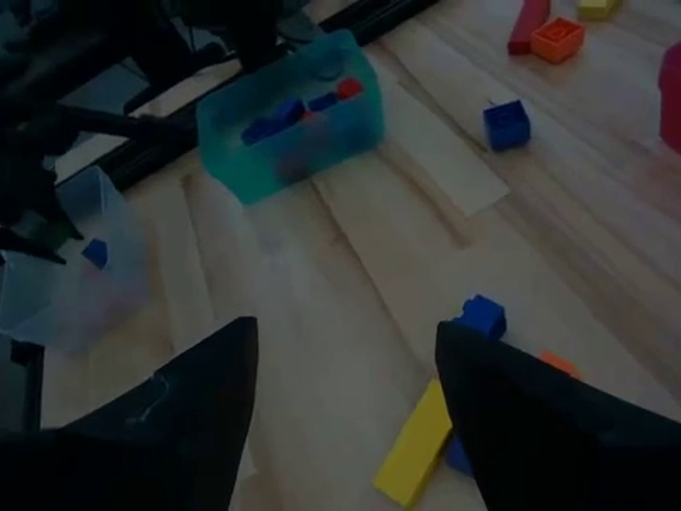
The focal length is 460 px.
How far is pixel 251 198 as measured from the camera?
475mm

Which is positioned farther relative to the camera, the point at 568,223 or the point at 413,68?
the point at 413,68

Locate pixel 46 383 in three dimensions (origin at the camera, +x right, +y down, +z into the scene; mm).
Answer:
(-292, 127, 432)

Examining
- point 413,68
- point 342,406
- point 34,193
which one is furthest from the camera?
point 413,68

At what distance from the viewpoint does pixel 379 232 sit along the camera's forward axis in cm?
40.3

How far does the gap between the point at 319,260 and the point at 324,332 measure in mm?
72

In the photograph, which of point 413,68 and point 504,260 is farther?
point 413,68

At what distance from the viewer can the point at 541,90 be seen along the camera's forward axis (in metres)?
0.436

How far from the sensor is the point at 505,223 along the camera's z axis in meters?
0.367

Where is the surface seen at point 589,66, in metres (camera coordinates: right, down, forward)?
(0.226, -0.172, 0.433)

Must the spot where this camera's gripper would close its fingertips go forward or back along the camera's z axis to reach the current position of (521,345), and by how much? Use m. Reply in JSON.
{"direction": "forward", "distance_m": 0.201}

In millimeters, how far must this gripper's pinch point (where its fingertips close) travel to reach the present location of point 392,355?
234

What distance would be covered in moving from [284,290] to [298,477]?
154mm

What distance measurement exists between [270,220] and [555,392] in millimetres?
403

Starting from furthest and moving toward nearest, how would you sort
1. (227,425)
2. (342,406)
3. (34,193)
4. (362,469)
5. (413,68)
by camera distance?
(413,68) > (34,193) > (342,406) > (362,469) > (227,425)

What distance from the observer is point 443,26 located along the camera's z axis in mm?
547

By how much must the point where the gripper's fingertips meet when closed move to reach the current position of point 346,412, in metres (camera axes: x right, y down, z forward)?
(0.001, 0.091, 0.212)

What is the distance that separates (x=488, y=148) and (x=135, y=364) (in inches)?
14.72

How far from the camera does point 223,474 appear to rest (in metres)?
0.078

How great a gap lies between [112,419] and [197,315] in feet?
1.231

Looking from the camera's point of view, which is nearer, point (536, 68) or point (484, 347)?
point (484, 347)

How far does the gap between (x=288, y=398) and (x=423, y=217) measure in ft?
0.605

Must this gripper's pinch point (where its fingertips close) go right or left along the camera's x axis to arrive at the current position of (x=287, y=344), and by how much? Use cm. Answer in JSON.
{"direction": "left", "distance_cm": 4.6}

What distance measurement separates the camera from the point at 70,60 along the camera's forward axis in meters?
0.766

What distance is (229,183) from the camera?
1.487ft

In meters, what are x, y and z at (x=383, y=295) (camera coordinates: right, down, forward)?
(0.033, 0.032, 0.366)

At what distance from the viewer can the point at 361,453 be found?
0.993ft
